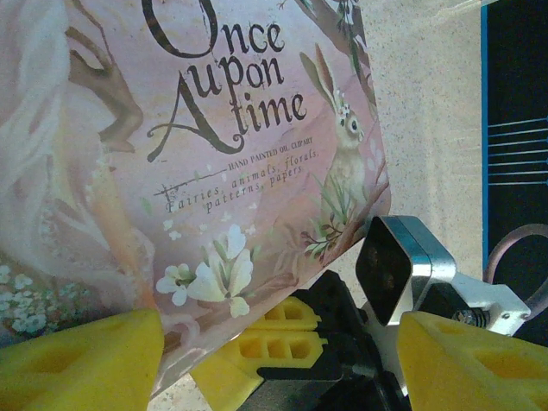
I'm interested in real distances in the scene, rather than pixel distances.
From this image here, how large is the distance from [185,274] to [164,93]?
0.055 metres

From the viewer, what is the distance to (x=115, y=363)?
0.226ft

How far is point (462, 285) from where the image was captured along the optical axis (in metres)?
0.143

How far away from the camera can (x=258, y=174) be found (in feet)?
0.403

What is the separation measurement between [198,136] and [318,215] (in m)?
0.066

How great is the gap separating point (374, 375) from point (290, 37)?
15.8cm

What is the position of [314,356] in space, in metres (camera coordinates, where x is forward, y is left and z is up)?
(0.153, -0.019, -0.069)

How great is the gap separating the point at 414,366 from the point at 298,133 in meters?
0.091

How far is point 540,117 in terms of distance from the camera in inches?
22.96

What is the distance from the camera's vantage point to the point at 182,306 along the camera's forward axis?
0.344 ft

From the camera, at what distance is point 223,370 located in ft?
0.472

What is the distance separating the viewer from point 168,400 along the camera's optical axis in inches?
7.60

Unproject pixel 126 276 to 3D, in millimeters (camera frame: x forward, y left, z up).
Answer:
(92, 41, -20)

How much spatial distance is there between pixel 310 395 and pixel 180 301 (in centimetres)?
8.4

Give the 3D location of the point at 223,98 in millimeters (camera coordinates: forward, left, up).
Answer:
(111, 17, 36)

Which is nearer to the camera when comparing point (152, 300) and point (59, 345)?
point (59, 345)

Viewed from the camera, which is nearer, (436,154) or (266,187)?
(266,187)

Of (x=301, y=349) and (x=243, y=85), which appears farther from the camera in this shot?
(x=301, y=349)

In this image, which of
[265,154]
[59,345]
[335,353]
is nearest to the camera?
[59,345]

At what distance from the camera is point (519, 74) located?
606mm

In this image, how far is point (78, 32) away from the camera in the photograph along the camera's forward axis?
0.082 meters

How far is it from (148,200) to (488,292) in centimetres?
14.2

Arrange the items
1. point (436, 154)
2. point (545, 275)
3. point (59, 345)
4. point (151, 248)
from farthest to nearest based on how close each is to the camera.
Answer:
point (545, 275) → point (436, 154) → point (151, 248) → point (59, 345)
